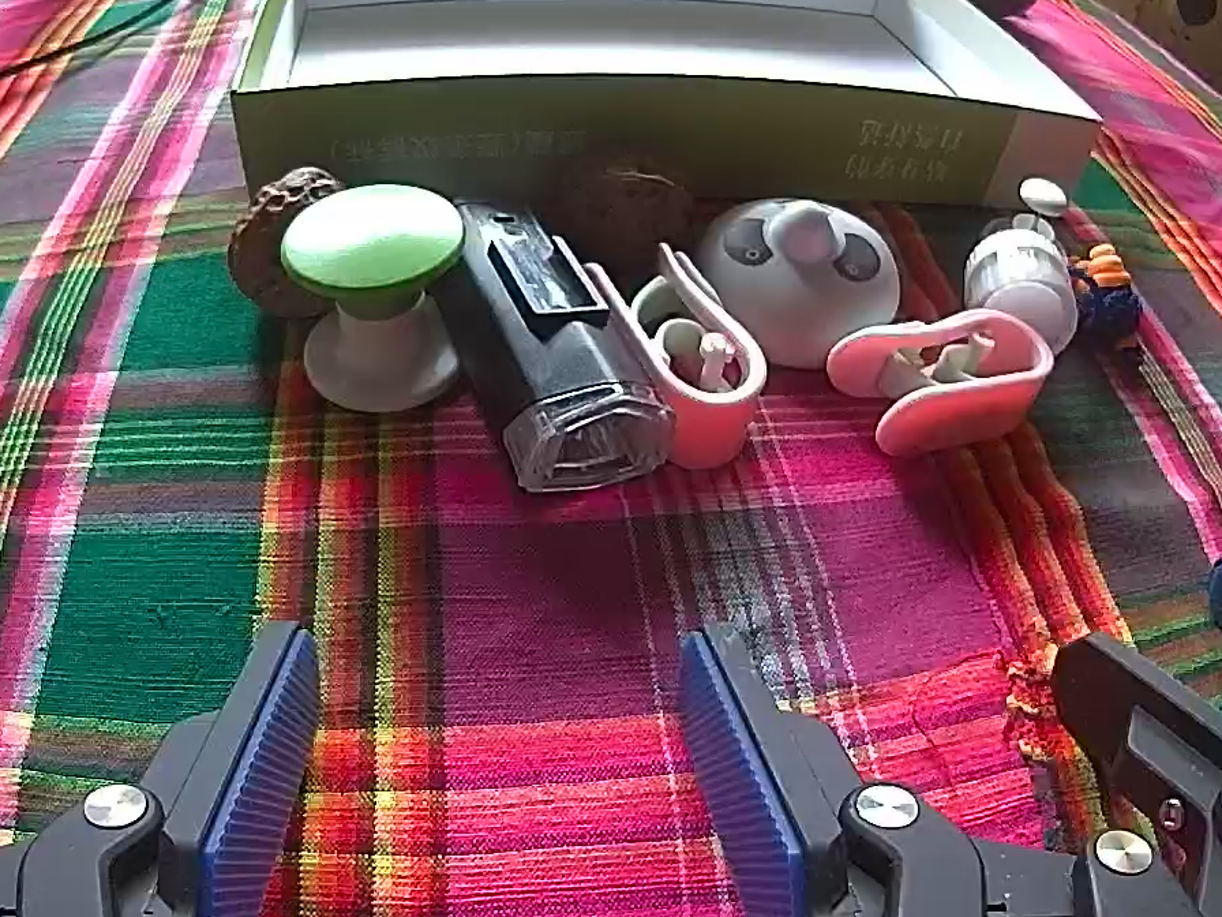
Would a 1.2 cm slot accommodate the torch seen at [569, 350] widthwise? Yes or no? no
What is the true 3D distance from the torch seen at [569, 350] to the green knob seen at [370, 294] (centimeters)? It's about 3.5 cm.
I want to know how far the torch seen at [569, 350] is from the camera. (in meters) Roughly 0.140 m from the viewpoint.
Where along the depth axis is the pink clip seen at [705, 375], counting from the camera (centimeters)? 14.8 cm from the camera.
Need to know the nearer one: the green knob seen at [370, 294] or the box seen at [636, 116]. It's the green knob.
